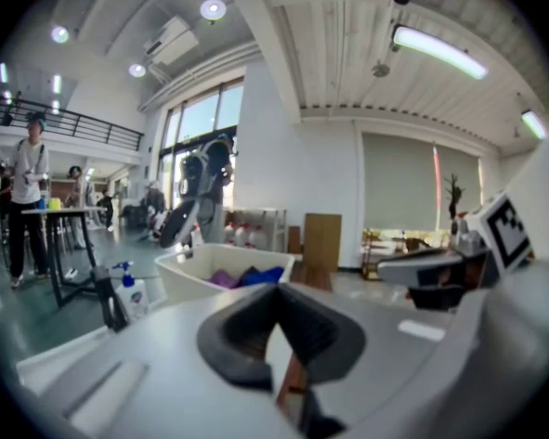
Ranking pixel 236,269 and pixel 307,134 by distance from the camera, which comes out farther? Pixel 307,134.
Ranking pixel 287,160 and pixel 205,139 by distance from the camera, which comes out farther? Pixel 205,139.
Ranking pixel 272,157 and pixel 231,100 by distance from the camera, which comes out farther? Pixel 231,100.
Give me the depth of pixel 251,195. About 2.55 metres.
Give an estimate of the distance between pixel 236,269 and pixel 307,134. About 2.51 metres.
